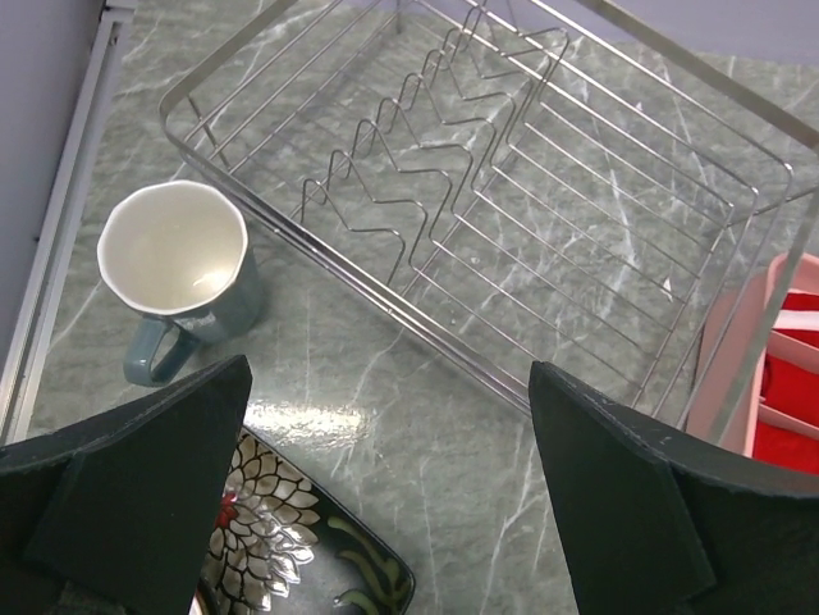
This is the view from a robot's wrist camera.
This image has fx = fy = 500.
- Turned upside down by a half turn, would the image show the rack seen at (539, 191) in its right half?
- No.
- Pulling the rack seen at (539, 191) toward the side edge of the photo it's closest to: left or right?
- Right.
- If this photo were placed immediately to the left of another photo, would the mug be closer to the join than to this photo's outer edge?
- No.
